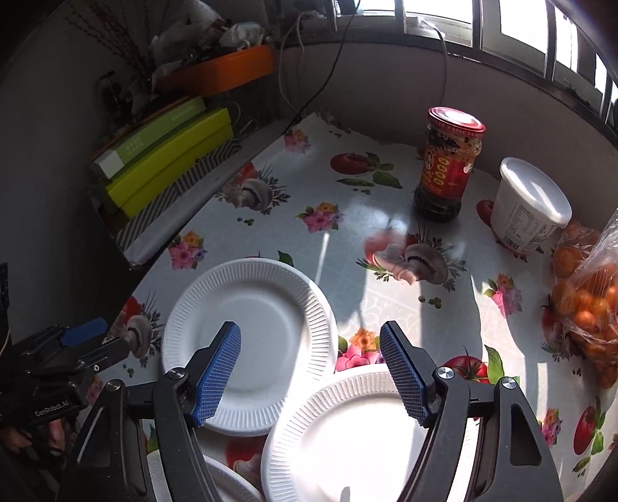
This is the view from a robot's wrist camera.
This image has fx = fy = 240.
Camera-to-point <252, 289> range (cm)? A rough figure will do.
24 cm, roughly.
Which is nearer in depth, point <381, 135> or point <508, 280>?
That would be point <508, 280>.
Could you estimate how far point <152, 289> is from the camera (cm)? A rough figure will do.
Estimated at 26 cm.
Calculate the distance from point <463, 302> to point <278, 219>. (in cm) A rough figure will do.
It comes to 24 cm.
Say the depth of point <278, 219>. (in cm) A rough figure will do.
About 31 cm.
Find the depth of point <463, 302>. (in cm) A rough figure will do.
Roughly 21 cm.
